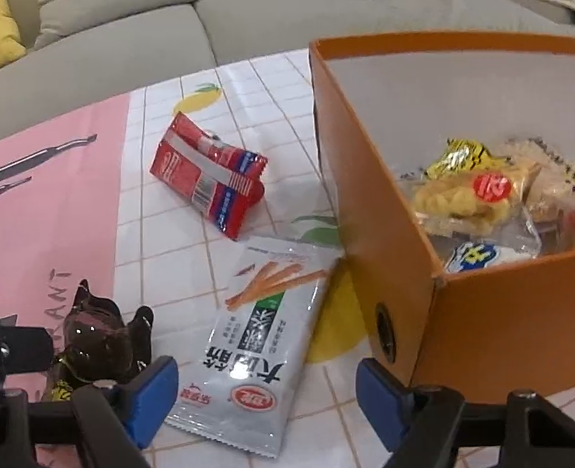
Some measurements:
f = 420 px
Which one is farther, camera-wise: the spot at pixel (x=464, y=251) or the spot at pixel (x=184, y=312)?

The spot at pixel (x=184, y=312)

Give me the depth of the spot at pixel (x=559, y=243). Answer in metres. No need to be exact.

About 0.22 m

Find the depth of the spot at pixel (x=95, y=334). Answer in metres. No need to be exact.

About 0.21 m

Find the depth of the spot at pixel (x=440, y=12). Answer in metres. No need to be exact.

About 0.68 m

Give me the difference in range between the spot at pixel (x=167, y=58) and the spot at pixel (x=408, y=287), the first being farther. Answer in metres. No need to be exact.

About 0.51 m

